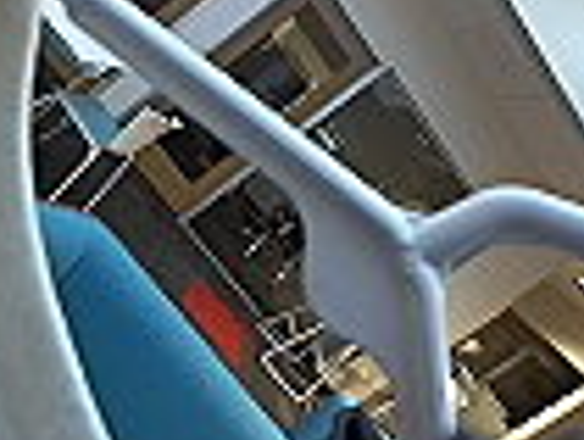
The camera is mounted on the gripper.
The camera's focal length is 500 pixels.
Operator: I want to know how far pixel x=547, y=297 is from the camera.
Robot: 451.2 cm.
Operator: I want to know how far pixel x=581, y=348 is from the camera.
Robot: 434.1 cm.
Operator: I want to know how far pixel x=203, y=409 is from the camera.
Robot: 113.8 cm.
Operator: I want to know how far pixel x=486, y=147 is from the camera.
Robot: 417.3 cm.
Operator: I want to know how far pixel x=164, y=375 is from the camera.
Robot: 112.0 cm.
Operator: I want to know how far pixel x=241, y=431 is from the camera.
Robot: 116.6 cm.
